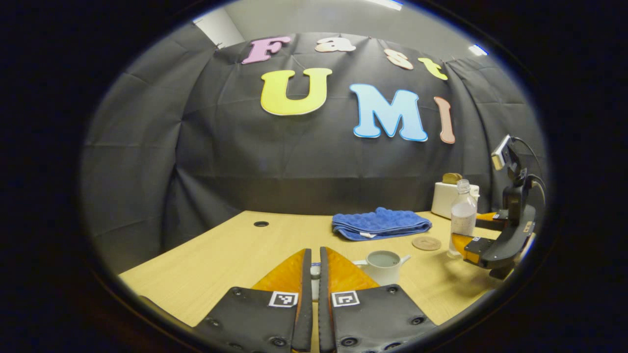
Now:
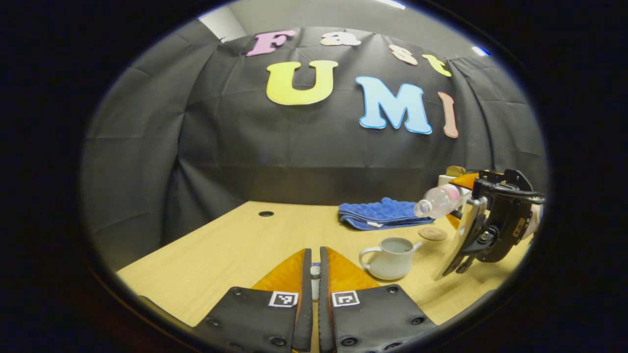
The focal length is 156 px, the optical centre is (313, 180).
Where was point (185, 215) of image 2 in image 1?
[183, 223]
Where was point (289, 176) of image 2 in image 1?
[283, 186]
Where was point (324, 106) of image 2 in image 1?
[317, 116]
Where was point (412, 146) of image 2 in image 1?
[407, 154]
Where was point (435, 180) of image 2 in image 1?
[432, 187]
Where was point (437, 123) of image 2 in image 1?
[433, 129]
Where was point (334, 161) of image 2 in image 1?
[328, 171]
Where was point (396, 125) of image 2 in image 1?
[391, 134]
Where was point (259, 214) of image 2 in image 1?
[254, 223]
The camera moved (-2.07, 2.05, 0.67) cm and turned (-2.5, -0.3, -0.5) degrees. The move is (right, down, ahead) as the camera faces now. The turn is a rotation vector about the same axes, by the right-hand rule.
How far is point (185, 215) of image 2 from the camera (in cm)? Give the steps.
Match in image 1: (183, 223)
Lens distortion: too large to triangulate
Depth ~ 65.1 cm
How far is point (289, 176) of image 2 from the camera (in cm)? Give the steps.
Match in image 1: (283, 186)
Lens distortion: small
With the camera's turn undone = (283, 186) rotated by (2.5, 0.3, 0.5) degrees = (284, 179)
Shift in x = 284 - 289 = -5 px, too small to triangulate
Depth ~ 65.1 cm
